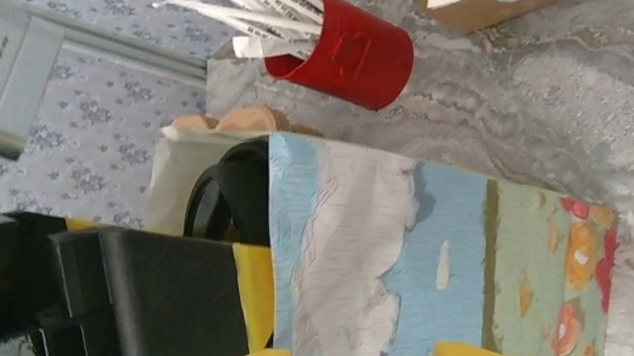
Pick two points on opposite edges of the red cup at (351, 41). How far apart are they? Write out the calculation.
Actual span ~ 8.5 cm
Edge pixels: (325, 92), (367, 12)
Span in the image = sqrt((367 - 325)**2 + (92 - 12)**2) = 90 px
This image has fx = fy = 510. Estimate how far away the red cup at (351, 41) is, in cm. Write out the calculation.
Distance = focal length * actual span / span in the image = 510 * 8.5 / 90 = 48.2 cm
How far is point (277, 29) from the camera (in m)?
0.497
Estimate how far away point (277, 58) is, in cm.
50.8
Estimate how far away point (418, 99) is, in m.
0.499
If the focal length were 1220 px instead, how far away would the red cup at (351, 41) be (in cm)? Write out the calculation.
Distance = focal length * actual span / span in the image = 1220 * 8.5 / 90 = 115.2 cm
